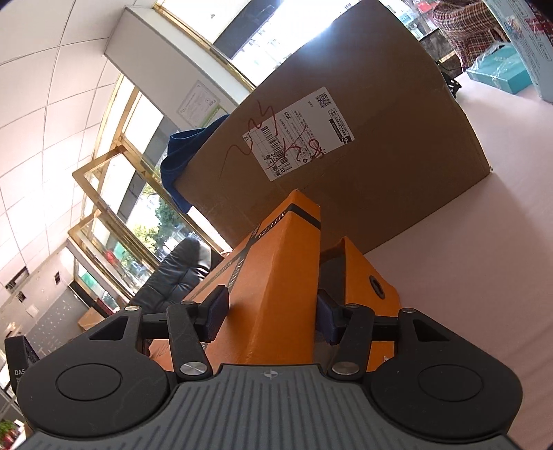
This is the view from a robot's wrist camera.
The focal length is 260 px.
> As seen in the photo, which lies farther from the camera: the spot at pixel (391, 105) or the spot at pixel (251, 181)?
The spot at pixel (251, 181).
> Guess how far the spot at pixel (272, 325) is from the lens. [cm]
10.3 cm.
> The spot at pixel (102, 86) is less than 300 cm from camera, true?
Yes.
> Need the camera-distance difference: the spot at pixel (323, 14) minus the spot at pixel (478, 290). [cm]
200.6 cm.
